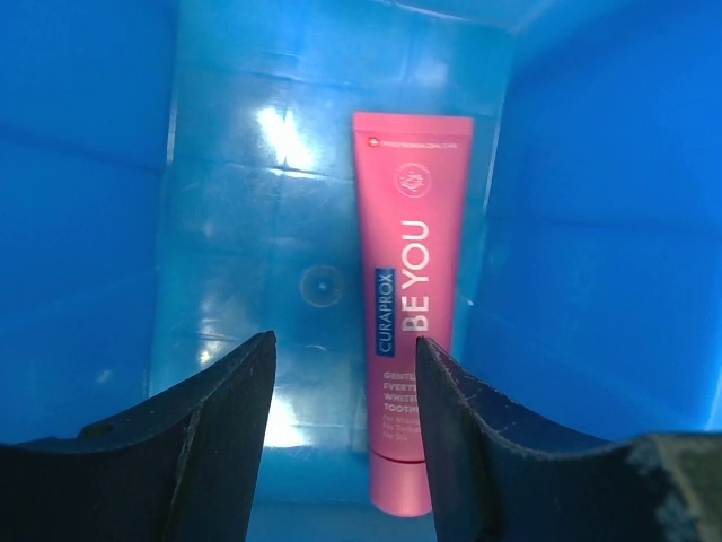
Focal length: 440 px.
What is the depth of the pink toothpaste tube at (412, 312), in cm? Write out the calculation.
Physical size ≈ 14.8 cm
Opposite edges: (412, 115), (412, 515)
Size in the image = 515 - 115 = 400 px
Distance = focal length · physical size / size in the image = 440 · 14.8 / 400 = 16.3 cm
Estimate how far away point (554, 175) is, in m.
0.135
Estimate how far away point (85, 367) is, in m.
0.119
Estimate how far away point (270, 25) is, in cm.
16.0
